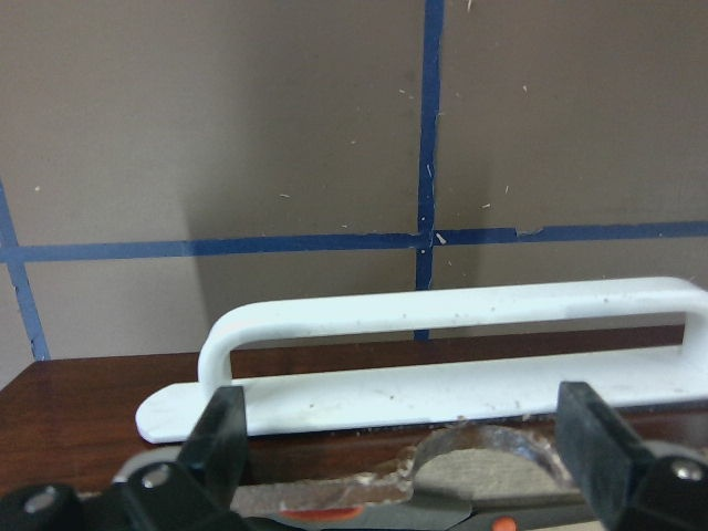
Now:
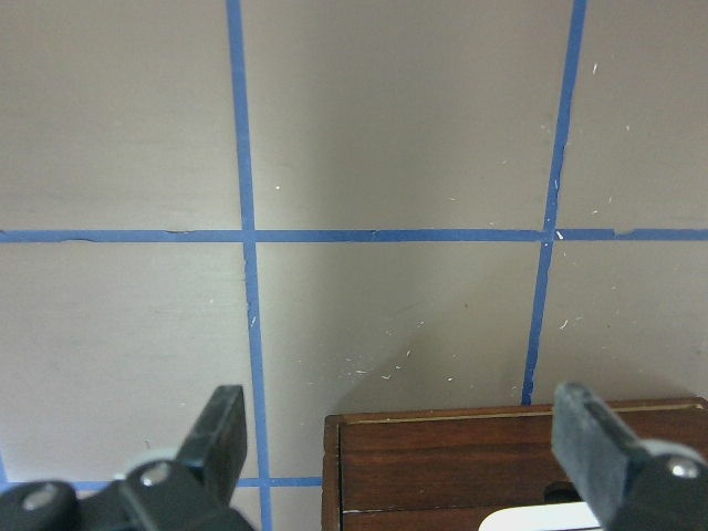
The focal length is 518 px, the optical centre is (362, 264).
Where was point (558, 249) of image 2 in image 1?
[440, 257]
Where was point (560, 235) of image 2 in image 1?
[441, 238]
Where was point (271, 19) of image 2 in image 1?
out of view
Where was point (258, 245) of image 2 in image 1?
[27, 265]
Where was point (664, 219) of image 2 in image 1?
[584, 212]
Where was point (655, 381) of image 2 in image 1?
hidden
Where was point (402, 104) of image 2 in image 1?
[192, 63]
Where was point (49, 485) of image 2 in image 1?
on the gripper
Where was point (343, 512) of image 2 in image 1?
out of view
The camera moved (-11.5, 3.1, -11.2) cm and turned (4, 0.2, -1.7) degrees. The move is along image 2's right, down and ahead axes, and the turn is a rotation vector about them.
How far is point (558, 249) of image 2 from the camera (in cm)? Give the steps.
Same point in image 1: (440, 257)
Lens distortion: small
Corrected for the turn = (440, 257) rotated by (-4, -0.2, 1.7) degrees = (438, 295)
Shift in x = 438 - 558 = -120 px
Pixels from centre = 438 - 362 = 76 px
Depth = (focal length * move right - pixels from centre * move ahead) / shift = (518 * (-11.5) - 76 * (-11.2)) / (-120) = (-5957 - (-851.2)) / (-120) = -5105.8 / (-120) = 42.5 cm
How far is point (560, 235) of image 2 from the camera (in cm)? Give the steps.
Same point in image 1: (441, 238)
Lens distortion: small
Corrected for the turn = (441, 238) rotated by (-4, -0.2, 1.7) degrees = (439, 277)
Shift in x = 439 - 560 = -121 px
Pixels from centre = 439 - 362 = 77 px
Depth = (focal length * move right - pixels from centre * move ahead) / shift = (518 * (-11.5) - 77 * (-11.2)) / (-121) = (-5957 - (-862.4)) / (-121) = -5094.6 / (-121) = 42.1 cm
